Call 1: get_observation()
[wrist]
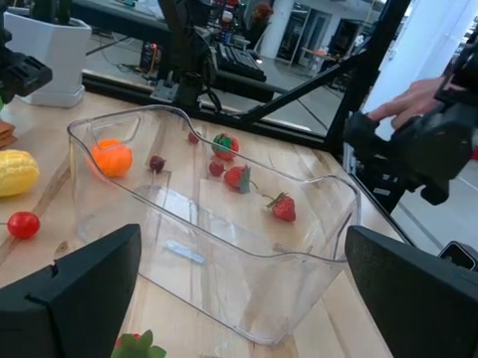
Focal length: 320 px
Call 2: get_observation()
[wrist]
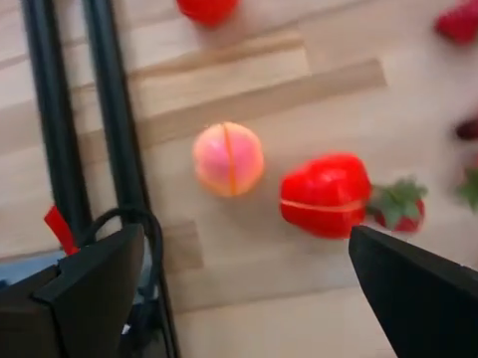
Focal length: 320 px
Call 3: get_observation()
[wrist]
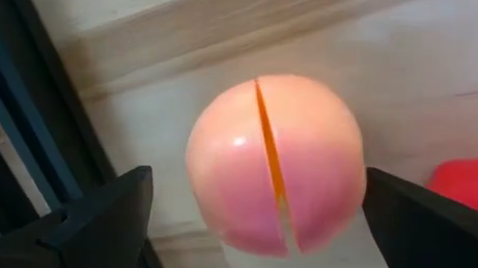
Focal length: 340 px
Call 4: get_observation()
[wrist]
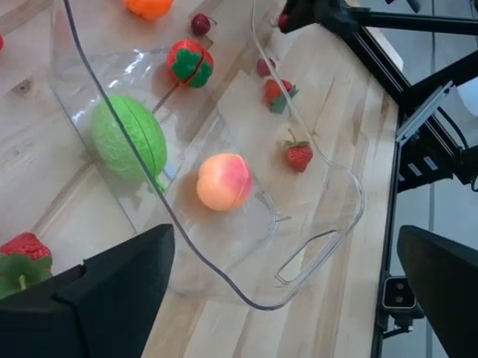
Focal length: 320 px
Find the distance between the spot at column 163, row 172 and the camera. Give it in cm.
30.0 centimetres
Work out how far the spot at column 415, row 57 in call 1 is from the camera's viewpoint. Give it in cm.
369.8 centimetres
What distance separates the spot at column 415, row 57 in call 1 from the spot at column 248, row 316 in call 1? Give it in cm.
421.3 centimetres
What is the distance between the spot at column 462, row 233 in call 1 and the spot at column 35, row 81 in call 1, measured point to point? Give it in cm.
250.0 centimetres
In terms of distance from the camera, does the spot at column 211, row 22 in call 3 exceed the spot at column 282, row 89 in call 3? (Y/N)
Y
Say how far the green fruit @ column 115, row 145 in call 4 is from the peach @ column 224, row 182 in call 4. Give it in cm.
9.4 centimetres
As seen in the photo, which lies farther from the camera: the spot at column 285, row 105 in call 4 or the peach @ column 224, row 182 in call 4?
The spot at column 285, row 105 in call 4
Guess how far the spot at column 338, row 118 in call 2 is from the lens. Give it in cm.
25.8 centimetres
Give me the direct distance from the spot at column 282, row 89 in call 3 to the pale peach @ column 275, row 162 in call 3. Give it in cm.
2.1 centimetres
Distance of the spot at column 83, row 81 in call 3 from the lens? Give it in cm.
13.3 centimetres
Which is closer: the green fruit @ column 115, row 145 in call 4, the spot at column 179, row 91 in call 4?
The green fruit @ column 115, row 145 in call 4
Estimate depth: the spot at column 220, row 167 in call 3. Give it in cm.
8.9 centimetres
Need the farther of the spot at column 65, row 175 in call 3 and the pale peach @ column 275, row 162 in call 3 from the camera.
The spot at column 65, row 175 in call 3
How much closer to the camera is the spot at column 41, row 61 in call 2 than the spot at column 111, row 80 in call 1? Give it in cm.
36.8 centimetres
